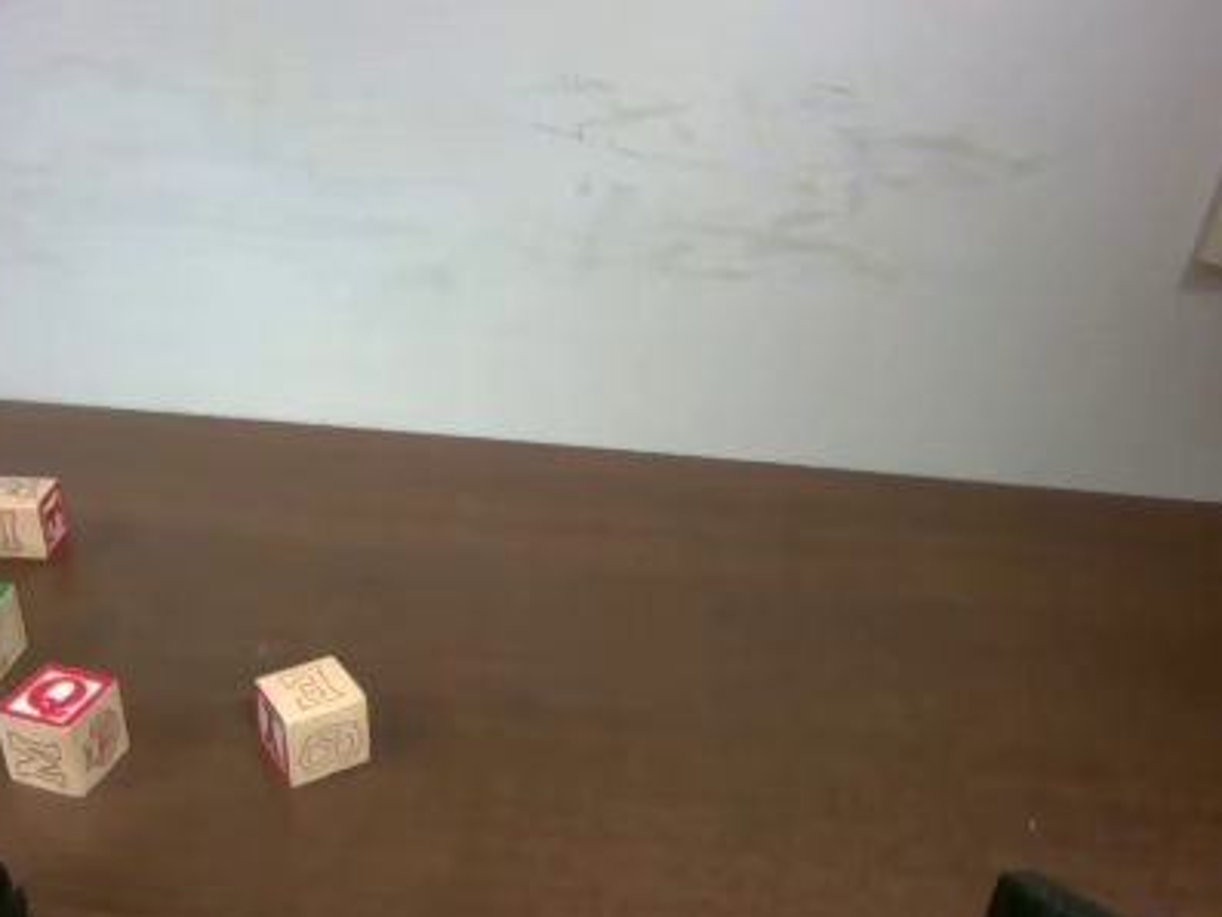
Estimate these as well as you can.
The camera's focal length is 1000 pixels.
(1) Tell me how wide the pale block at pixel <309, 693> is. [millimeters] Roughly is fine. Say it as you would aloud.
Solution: thirty-eight millimetres
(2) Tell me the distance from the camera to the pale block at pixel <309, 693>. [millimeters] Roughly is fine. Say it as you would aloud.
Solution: three hundred fifty-one millimetres
